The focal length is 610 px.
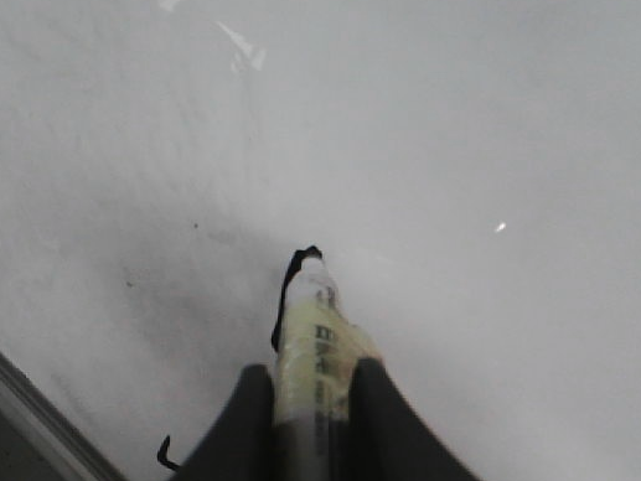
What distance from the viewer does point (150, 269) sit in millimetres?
224

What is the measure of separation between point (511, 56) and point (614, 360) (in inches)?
3.53

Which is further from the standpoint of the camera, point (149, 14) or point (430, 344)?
point (149, 14)

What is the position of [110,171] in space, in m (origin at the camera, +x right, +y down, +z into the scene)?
(-0.077, -0.025, 0.225)

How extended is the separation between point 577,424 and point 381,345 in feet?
0.20

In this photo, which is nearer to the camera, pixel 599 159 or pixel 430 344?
pixel 599 159

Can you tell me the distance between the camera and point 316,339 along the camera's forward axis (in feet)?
0.38

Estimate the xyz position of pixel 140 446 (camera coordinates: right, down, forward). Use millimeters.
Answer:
(-70, 80, 236)

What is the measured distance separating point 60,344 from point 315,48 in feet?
0.50

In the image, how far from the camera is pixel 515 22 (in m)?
0.17

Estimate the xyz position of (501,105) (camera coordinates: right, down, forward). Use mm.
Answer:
(51, -38, 174)

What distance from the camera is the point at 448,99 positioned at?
17.9 cm

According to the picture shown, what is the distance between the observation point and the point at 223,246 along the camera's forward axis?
8.35 inches

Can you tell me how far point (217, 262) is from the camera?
8.42 inches

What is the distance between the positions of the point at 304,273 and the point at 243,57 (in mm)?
75

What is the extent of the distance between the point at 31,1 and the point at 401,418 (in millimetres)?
215

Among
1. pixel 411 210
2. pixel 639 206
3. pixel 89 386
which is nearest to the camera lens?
pixel 639 206

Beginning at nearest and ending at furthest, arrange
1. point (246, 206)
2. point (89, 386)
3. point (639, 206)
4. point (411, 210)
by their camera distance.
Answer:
point (639, 206) < point (411, 210) < point (246, 206) < point (89, 386)

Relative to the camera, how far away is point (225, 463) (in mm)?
80

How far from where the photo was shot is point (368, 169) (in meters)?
0.19

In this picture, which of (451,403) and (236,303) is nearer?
(451,403)

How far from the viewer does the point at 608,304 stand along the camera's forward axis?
0.17 metres

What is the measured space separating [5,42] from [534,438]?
0.769ft
